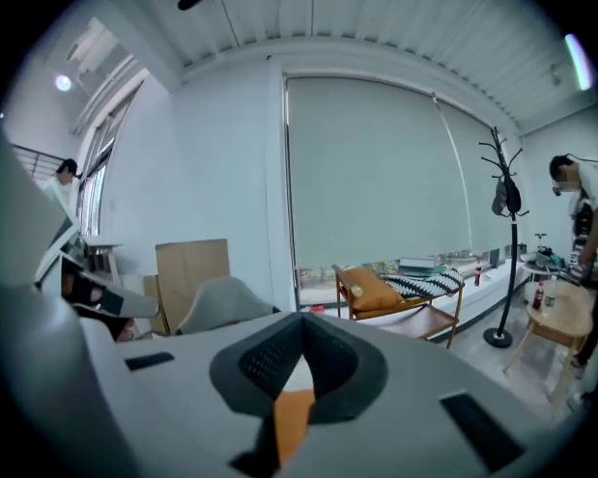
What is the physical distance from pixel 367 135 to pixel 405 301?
118.6 cm

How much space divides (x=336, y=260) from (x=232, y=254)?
68.9 cm

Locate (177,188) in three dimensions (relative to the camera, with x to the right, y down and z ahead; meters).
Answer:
(-0.888, -0.369, 0.865)

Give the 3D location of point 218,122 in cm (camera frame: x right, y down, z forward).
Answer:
(-60.0, -87.3, 84.8)

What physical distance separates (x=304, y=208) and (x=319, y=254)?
33.6cm

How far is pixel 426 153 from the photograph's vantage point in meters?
0.94

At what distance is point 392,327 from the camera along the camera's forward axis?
63.9 cm

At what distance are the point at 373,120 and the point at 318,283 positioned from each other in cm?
146.5

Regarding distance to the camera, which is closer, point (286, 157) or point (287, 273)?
point (287, 273)

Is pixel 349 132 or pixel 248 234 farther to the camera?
pixel 349 132

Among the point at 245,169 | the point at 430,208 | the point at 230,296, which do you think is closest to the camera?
the point at 230,296

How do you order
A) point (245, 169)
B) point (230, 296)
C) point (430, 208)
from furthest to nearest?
point (430, 208) > point (245, 169) > point (230, 296)

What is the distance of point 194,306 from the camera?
0.61 meters

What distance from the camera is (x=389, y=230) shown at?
0.97 meters

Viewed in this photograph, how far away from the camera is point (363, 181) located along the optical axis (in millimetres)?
971

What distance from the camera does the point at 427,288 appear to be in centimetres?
47.4

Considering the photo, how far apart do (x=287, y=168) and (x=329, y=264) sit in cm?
74.5

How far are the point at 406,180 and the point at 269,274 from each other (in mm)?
1230

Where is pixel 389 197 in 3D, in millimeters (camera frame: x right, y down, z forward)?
(674, -313, 964)

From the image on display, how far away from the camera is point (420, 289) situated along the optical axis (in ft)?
1.60

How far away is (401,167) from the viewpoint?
3.128 feet

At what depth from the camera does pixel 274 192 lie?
79.8 cm

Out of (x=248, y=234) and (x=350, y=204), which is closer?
(x=248, y=234)
